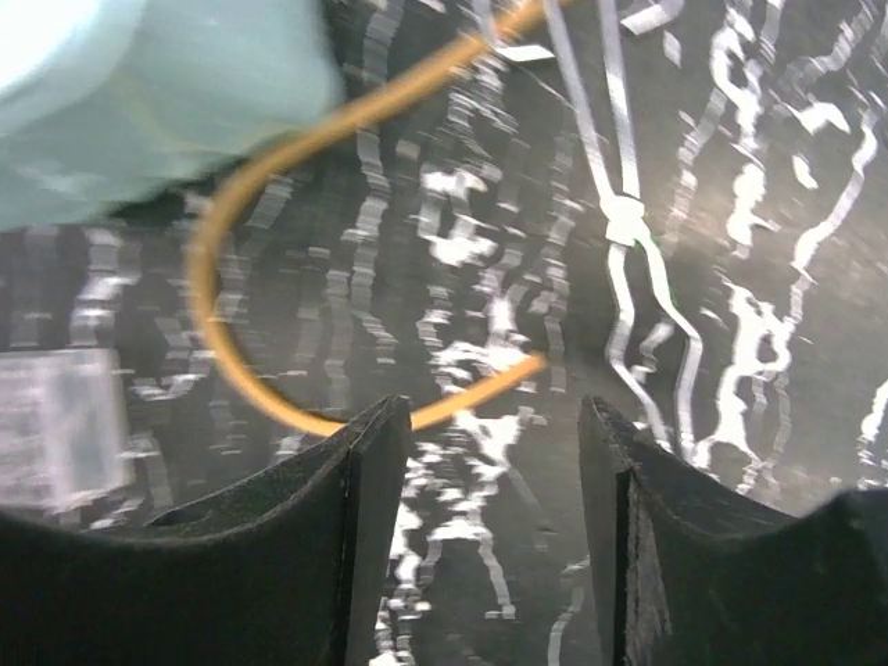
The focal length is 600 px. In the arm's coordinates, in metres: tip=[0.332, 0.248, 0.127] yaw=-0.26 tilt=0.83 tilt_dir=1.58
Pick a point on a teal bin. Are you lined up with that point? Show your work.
Teal bin: pixel (106, 96)
Going straight down, the gripper lands at: (571, 358)
Offset right in the picture ~ -0.105 m
Offset up in the picture ~ 0.082 m
Picture right, in the arm's axes = (cos(yaw), sin(yaw)) = (cos(-0.26), sin(-0.26)) = (0.966, -0.257)
Picture up, in the arm's axes = (-sin(yaw), cos(yaw)) = (0.257, 0.966)
Move = offset right * picture right + offset up * picture up = -0.105 * (0.966, -0.257) + 0.082 * (0.257, 0.966) = (-0.080, 0.106) m
New position = tip + move = (0.332, 0.248) + (-0.080, 0.106) = (0.252, 0.354) m
Distance to move = sqrt((-0.080)**2 + 0.106**2) = 0.133 m
Lined up (within 0.02 m)? 0.133 >= 0.02, so no
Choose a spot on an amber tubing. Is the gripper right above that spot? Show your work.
Amber tubing: pixel (375, 107)
Going straight down, the gripper lands at: (571, 358)
Offset right in the picture ~ -0.086 m
Offset up in the picture ~ 0.109 m
Picture right, in the arm's axes = (cos(yaw), sin(yaw)) = (cos(-0.26), sin(-0.26)) = (0.966, -0.257)
Picture up, in the arm's axes = (-sin(yaw), cos(yaw)) = (0.257, 0.966)
Move = offset right * picture right + offset up * picture up = -0.086 * (0.966, -0.257) + 0.109 * (0.257, 0.966) = (-0.055, 0.127) m
New position = tip + move = (0.332, 0.248) + (-0.055, 0.127) = (0.277, 0.375) m
Distance to move = sqrt((-0.055)**2 + 0.127**2) = 0.138 m
Lined up (within 0.02 m)? 0.138 >= 0.02, so no
